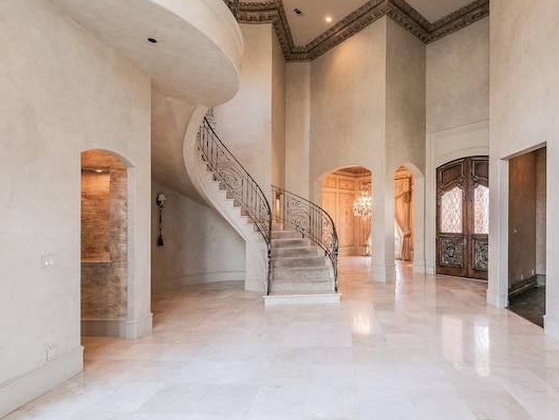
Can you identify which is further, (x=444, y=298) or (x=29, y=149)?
(x=444, y=298)

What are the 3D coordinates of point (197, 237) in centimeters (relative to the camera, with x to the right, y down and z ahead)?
(-200, 68, 805)

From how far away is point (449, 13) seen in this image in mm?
7820

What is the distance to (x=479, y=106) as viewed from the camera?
754cm

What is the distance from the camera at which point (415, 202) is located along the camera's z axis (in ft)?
29.0

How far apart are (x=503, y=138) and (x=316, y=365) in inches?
183

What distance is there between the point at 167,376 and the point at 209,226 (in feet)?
17.2

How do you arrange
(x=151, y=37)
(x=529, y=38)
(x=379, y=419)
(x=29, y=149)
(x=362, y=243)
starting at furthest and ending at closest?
(x=362, y=243), (x=529, y=38), (x=151, y=37), (x=29, y=149), (x=379, y=419)

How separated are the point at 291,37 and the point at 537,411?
9271 mm

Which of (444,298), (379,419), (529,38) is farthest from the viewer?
(444,298)

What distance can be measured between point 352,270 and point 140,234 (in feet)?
22.1

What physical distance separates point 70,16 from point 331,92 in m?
6.84

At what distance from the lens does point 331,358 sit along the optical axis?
3.39m

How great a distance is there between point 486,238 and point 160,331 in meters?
7.24

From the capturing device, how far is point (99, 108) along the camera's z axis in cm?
355

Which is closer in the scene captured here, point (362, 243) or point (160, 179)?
point (160, 179)

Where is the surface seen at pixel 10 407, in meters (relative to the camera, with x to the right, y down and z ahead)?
(-2.06, 1.52, 2.60)

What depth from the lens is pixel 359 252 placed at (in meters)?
13.6

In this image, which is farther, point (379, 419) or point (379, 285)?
point (379, 285)

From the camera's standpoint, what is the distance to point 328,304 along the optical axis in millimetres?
5624

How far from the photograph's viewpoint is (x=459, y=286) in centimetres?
690

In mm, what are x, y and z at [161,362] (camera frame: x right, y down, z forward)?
(-1228, 1593, 3438)

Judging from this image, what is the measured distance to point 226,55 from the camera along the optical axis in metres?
3.66
